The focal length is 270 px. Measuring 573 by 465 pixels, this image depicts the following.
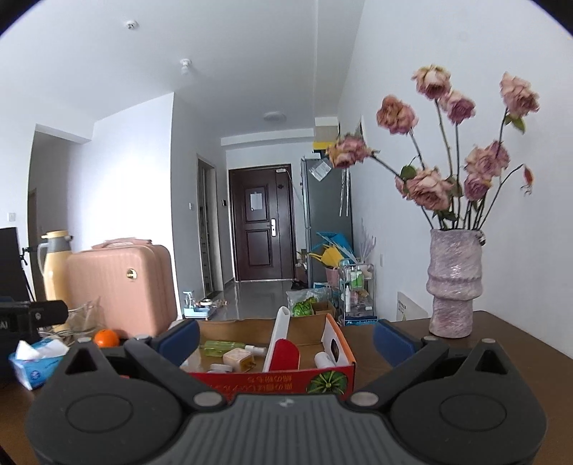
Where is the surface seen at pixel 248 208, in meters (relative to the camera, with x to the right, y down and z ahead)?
(-0.738, -0.933, 4.886)

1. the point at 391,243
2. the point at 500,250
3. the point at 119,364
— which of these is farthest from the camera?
the point at 391,243

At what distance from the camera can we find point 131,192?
2.708 m

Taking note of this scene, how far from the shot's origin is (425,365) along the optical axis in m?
0.069

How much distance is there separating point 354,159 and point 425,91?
209mm

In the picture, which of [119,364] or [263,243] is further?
[263,243]

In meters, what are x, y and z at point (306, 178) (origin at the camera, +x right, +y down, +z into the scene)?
(0.217, -0.946, 3.053)

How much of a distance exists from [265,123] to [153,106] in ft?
6.198

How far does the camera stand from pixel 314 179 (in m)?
3.041

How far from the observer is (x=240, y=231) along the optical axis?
495.0 centimetres

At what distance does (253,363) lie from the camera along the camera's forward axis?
46.7 centimetres

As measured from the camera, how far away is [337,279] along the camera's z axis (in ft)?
8.422

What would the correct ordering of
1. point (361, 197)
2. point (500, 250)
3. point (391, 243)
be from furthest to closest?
point (361, 197) → point (391, 243) → point (500, 250)

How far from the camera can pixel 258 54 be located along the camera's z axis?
6.622 ft

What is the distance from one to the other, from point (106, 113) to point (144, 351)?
3.959 m

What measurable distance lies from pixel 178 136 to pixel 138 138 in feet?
1.665

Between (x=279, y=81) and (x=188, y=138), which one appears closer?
(x=279, y=81)

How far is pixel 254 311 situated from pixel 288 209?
224.1 cm

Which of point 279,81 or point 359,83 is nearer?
point 359,83

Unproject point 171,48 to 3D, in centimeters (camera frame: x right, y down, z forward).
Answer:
(-105.8, -191.8, 168.3)

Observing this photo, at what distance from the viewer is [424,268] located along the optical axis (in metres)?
1.150

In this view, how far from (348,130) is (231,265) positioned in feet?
10.597

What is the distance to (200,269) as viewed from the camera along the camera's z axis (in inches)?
140.14
